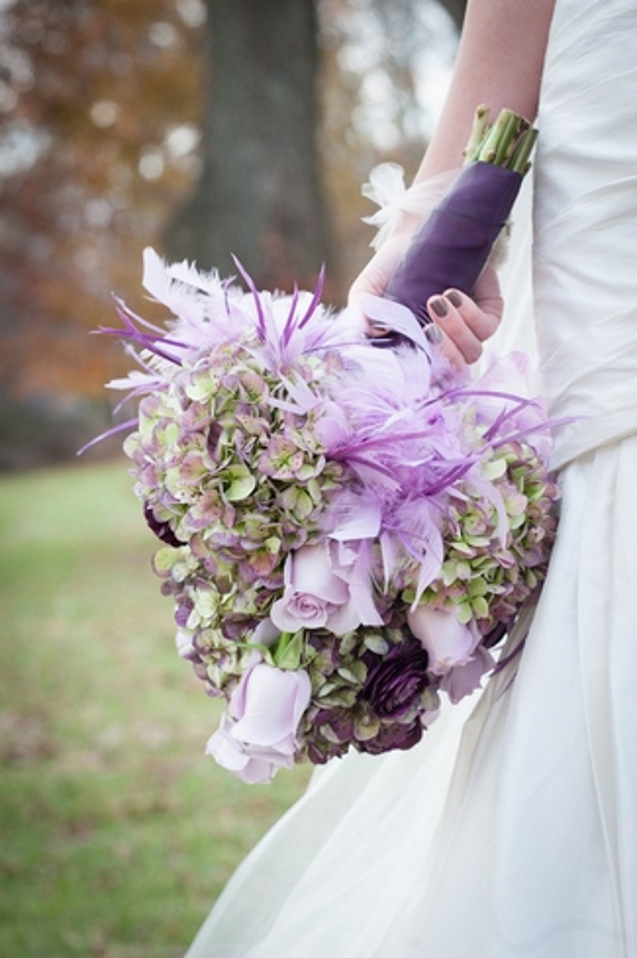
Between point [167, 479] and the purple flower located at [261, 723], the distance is 150 millimetres.
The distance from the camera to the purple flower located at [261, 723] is 939 millimetres.
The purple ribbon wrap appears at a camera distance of 993 millimetres.
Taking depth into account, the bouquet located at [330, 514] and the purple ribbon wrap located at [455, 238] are 189 millimetres apart.
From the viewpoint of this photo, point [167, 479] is 950 millimetres away.
